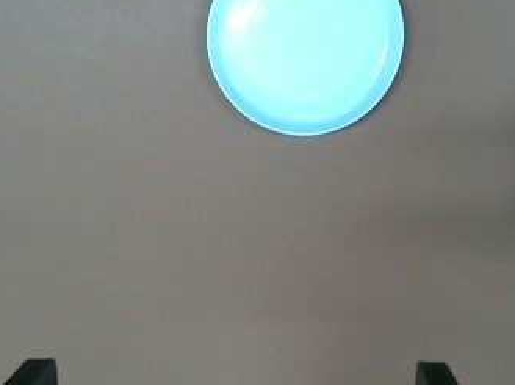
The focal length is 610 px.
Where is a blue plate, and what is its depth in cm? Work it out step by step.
Location: (306, 25)
Endpoints: (207, 35), (403, 35)
Size in pixels = 403 - 207 = 196 px
Physical size ≈ 18.5 cm
Distance from the camera = focal length * physical size / size in pixels = 610 * 18.5 / 196 = 57.6 cm
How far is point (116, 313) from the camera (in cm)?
65.9
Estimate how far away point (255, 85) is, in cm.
59.4
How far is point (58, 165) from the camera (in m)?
0.633
